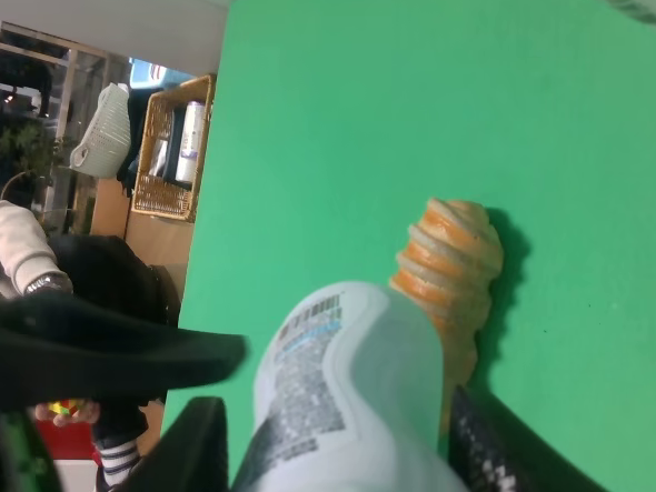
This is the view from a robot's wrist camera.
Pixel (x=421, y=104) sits 43 cm from the camera.
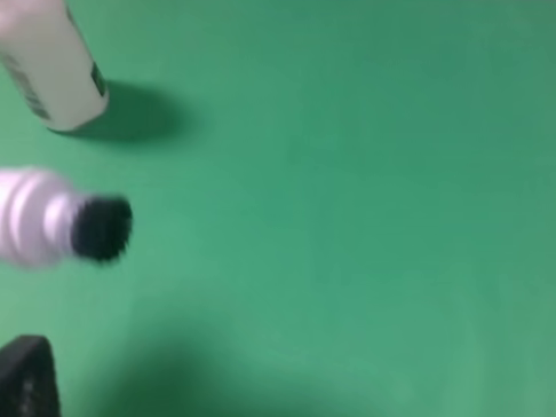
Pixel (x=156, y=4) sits 59 cm from the camera.
